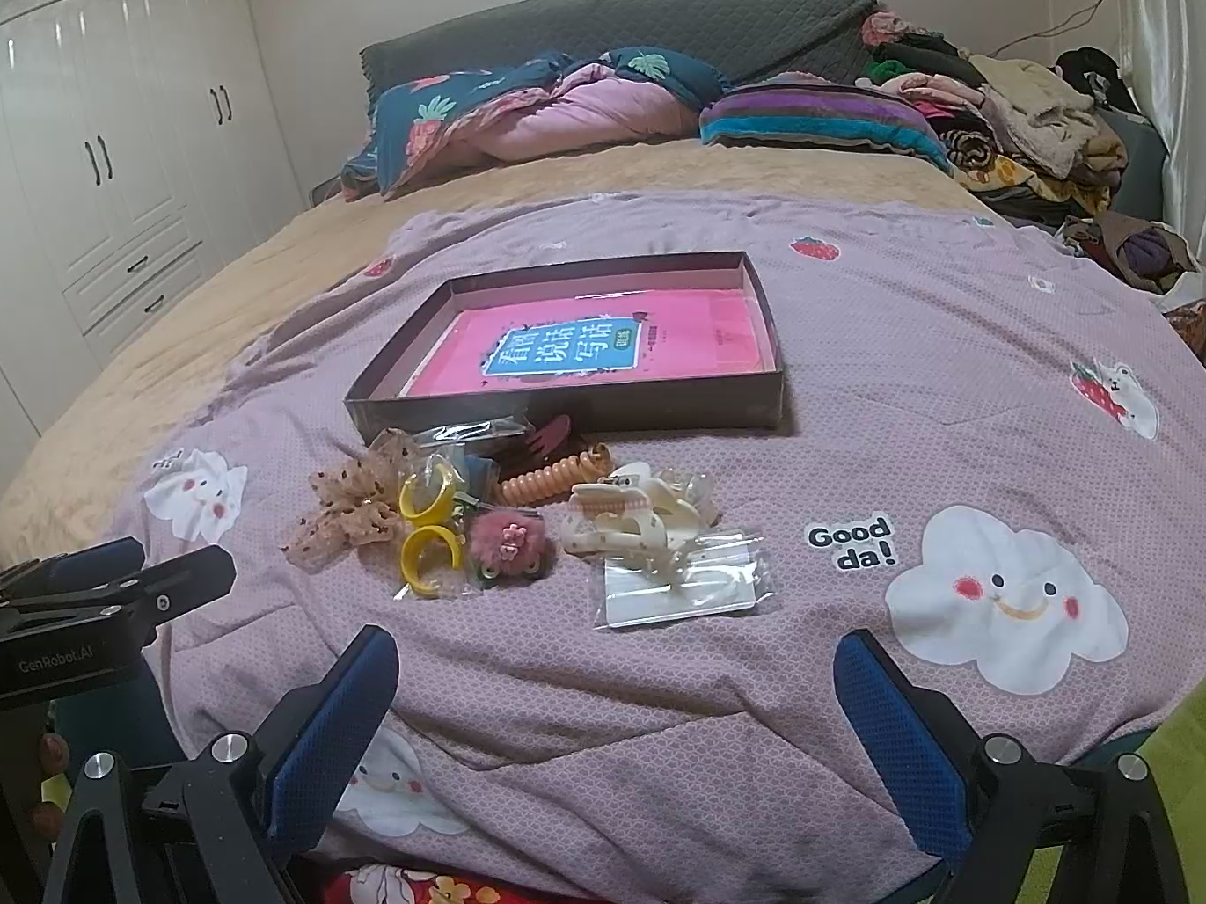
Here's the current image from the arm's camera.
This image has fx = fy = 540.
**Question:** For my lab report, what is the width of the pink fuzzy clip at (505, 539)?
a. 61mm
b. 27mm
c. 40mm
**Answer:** c.

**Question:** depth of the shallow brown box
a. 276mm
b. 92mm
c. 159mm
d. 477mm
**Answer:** d.

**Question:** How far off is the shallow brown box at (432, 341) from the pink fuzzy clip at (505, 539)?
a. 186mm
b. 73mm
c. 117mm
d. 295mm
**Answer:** d.

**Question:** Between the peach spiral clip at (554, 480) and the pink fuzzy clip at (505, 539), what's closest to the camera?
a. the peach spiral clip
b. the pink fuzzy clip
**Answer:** b.

